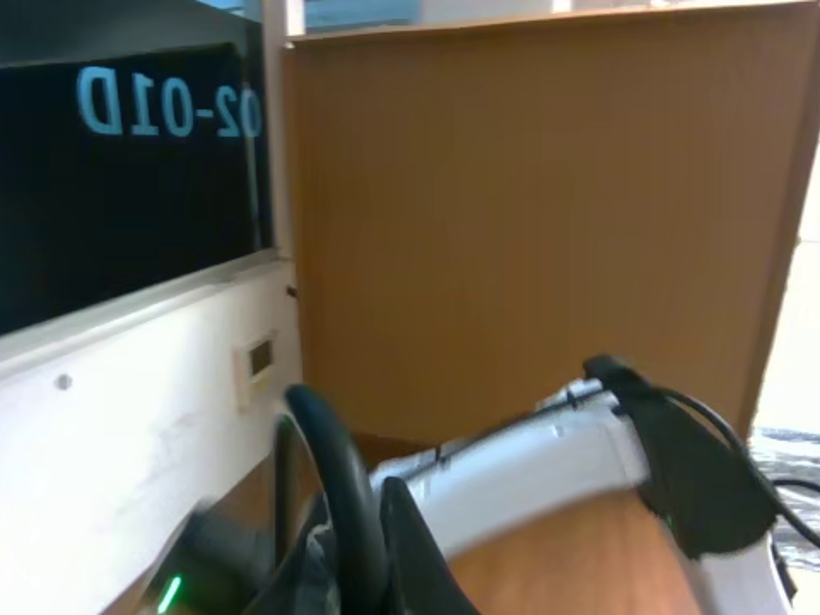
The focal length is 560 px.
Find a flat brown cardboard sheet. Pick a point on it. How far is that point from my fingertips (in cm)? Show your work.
Where the fingertips would meet: at (373, 505), depth ≈ 9.5 cm
Flat brown cardboard sheet: at (549, 224), depth ≈ 93.2 cm
Ahead = object depth - fingertip depth = 93.2 - 9.5 = 83.7 cm
Right of the fingertips ≈ 28.7 cm
Down from the fingertips ≈ -17.6 cm
Total distance = sqrt(ahead^2 + right^2 + down^2) = sqrt(83.7^2 + 28.7^2 + (-17.6)^2) = 90.2 cm
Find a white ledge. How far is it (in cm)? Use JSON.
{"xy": [55, 462], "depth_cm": 64.6}
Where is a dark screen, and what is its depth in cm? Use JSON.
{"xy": [89, 190], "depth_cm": 71.7}
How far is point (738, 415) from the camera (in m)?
0.910
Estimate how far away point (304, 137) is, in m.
1.048
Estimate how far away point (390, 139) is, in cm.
98.7
